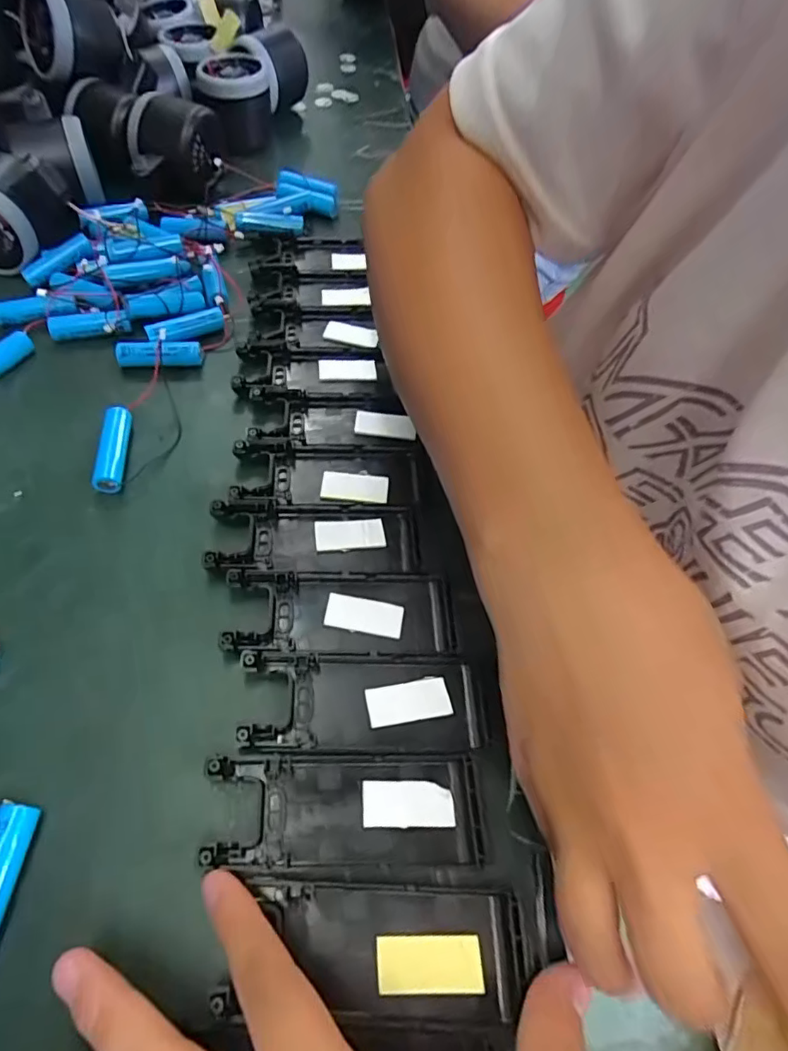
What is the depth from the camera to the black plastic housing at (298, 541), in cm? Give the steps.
Edges: (203, 554), (419, 554)
Physical size across the view ≈ 10.4 cm
Apparent size = 419 − 203 = 216 px
Focal length ≈ 550 px
Distance from the camera = focal length × physical size / apparent size = 550 × 10.4 / 216 = 26.5 cm
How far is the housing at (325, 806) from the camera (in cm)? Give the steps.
Edges: (199, 849), (484, 849)
Physical size across the view ≈ 10.7 cm
Apparent size = 484 − 199 = 285 px
Distance from the camera = focal length × physical size / apparent size = 550 × 10.7 / 285 = 20.6 cm
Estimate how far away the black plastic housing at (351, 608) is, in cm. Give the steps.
Edges: (219, 637), (455, 637)
Physical size across the view ≈ 10.6 cm
Apparent size = 455 − 219 = 236 px
Distance from the camera = focal length × physical size / apparent size = 550 × 10.6 / 236 = 24.7 cm
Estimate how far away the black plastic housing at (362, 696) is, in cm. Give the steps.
Edges: (235, 730), (488, 736)
Physical size across the view ≈ 10.5 cm
Apparent size = √((488 − 235)² + (736 − 730)²) = 253 px
Distance from the camera = focal length × physical size / apparent size = 550 × 10.5 / 253 = 22.8 cm
